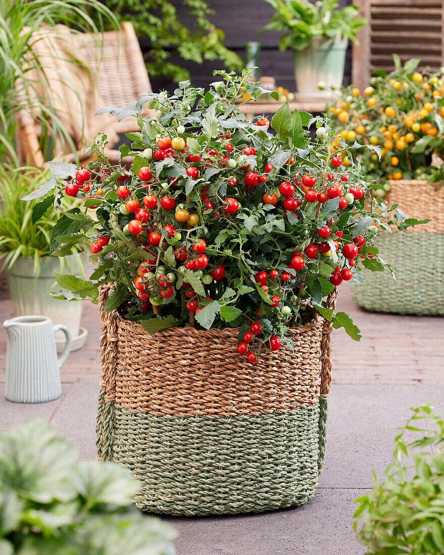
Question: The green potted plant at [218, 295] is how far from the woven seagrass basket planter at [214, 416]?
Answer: About 0.6 feet

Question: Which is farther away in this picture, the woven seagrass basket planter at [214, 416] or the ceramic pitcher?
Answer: The ceramic pitcher

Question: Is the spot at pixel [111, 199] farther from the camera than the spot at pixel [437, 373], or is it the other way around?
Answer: The spot at pixel [437, 373]

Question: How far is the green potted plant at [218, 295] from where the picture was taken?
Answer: About 4.9 feet

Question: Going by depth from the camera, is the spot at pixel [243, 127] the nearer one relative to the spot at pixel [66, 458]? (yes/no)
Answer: No

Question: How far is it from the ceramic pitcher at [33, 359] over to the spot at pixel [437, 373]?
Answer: About 2.9 feet

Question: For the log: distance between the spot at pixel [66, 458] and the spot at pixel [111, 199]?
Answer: About 1.9 feet

